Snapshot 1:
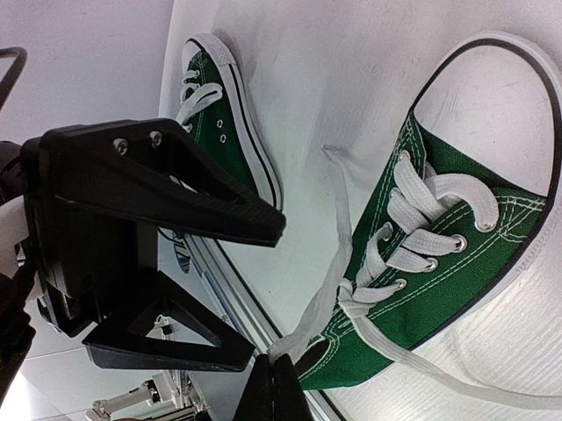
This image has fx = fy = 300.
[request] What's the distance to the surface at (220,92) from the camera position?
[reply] roughly 11.0 inches
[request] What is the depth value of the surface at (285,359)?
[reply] roughly 3.3 inches
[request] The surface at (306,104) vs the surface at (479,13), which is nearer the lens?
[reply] the surface at (479,13)
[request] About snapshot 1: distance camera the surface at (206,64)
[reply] roughly 11.8 inches
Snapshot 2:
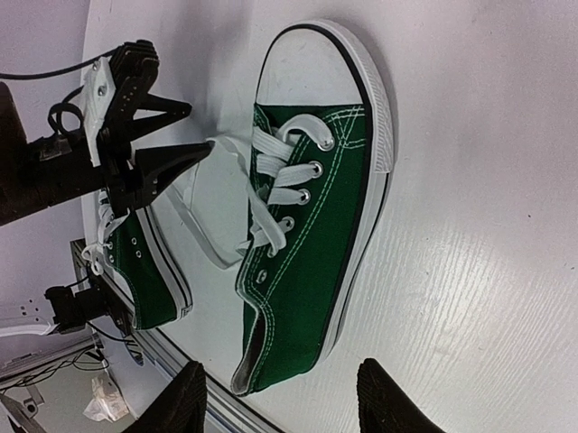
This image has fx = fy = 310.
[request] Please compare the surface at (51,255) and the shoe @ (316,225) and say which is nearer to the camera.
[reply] the shoe @ (316,225)
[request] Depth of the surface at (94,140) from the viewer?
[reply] roughly 7.5 inches
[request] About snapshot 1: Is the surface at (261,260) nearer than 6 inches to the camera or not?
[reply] no
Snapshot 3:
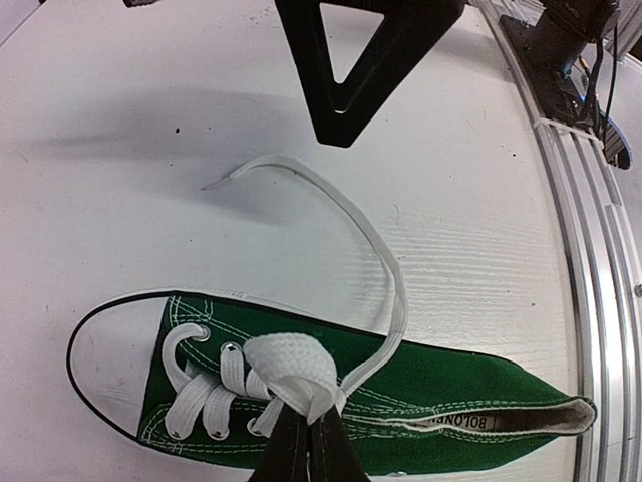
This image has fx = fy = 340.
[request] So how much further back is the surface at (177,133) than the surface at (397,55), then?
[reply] roughly 5.4 inches
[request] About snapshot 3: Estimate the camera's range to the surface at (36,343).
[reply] roughly 6.5 inches
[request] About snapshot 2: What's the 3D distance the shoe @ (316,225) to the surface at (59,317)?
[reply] roughly 21.1 inches
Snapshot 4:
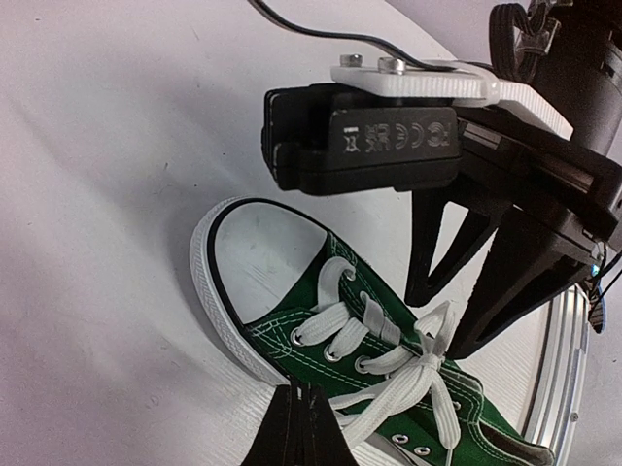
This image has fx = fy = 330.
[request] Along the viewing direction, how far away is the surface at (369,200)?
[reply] roughly 10.0 inches
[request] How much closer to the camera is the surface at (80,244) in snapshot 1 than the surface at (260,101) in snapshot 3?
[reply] 6.2 inches
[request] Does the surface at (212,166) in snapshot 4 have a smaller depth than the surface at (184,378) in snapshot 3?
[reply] no
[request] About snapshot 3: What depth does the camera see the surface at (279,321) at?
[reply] roughly 6.4 inches
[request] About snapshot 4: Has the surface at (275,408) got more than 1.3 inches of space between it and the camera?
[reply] yes
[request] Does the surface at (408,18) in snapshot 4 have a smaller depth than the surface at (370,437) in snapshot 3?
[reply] no
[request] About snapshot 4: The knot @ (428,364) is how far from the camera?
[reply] roughly 5.2 inches
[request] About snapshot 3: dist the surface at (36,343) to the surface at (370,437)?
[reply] roughly 8.3 inches
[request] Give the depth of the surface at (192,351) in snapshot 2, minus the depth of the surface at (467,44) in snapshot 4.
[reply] -2.6 inches
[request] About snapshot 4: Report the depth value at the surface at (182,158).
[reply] roughly 8.2 inches
